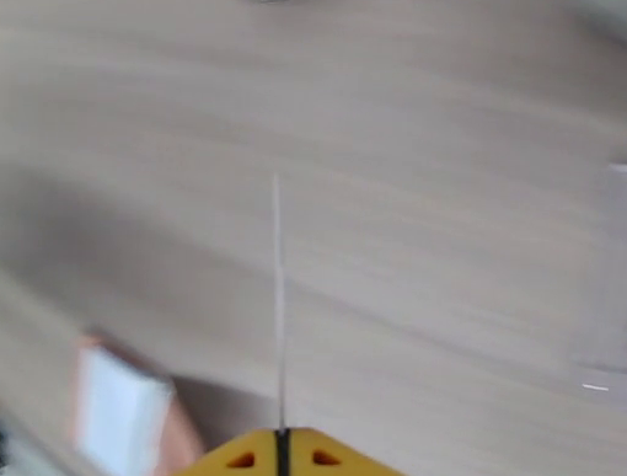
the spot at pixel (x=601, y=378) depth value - 0.223 m.
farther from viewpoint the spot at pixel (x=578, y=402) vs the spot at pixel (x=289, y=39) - The spot at pixel (x=289, y=39).
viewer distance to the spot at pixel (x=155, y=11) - 0.319 m.
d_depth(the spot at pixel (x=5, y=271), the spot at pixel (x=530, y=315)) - 0.163 m.
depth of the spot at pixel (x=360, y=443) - 0.277 m.
